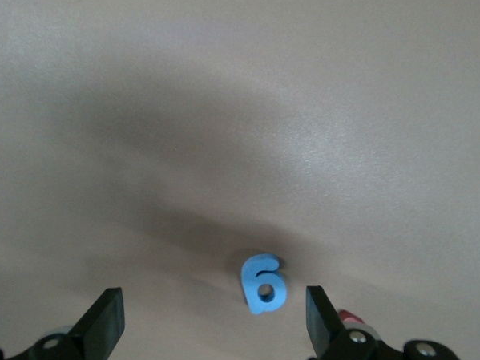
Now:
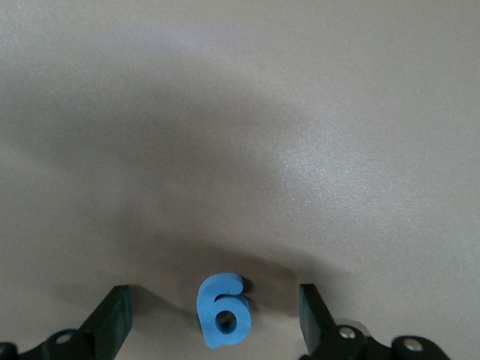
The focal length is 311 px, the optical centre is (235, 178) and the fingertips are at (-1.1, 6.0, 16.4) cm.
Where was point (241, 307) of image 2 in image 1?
[278, 281]
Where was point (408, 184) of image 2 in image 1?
[411, 172]
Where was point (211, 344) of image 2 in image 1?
[255, 311]
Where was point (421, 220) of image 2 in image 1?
[423, 202]
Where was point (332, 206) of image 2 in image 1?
[348, 195]
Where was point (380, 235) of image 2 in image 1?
[389, 216]
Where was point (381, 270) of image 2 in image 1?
[391, 245]
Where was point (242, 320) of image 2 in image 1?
[279, 291]
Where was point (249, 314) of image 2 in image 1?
[285, 286]
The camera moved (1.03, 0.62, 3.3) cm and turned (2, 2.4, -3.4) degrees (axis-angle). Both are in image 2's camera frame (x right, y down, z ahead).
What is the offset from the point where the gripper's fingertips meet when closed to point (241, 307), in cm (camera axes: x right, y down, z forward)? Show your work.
Match in image 1: (278, 281)
Lens distortion: small
Corrected for the turn = (278, 281) rotated by (-2, -2.4, 3.4) degrees = (259, 295)
Disparity in x = 259 − 241 = 18 px
Pixels from centre = 259 − 235 = 24 px
Depth = (focal length × move right − pixels from centre × move ahead) / disparity = (311 × 1.03 − 24 × 3.3) / 18 = (320.33 − 79.2) / 18 = 241.13 / 18 = 13.4 cm
Right of the camera = (x − centre x) × depth / focal length = (241 − 235) × 13.4 / 311 = 0.3 cm
Down from the camera = (y − centre y) × depth / focal length = (307 − 178) × 13.4 / 311 = 5.6 cm
Offset = (right, down, depth) − fingertips = (0.3, 5.6, 13.4) − (-1.1, 6.0, 16.4) = (1.4, -0.4, -3.0) cm
Between the fingers? maybe
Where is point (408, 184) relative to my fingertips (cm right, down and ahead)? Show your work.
Match in image 1: (411, 172)
Lens distortion: small
Corrected for the turn = (411, 172) rotated by (-2, -2.4, 3.4) degrees = (394, 193)
Disparity in x = 394 − 408 = -14 px
Pixels from centre = 394 − 235 = 159 px
Depth = (focal length × move right − pixels from centre × move ahead) / disparity = (311 × 1.03 − 159 × 3.3) / (-14) = (320.33 − 524.7) / (-14) = -204.37 / (-14) = 14.6 cm
Right of the camera = (x − centre x) × depth / focal length = (408 − 235) × 14.6 / 311 = 8.1 cm
Down from the camera = (y − centre y) × depth / focal length = (184 − 178) × 14.6 / 311 = 0.3 cm
Offset = (right, down, depth) − fingertips = (8.1, 0.3, 14.6) − (-1.1, 6.0, 16.4) = (9.2, -5.7, -1.8) cm
Between the fingers? no
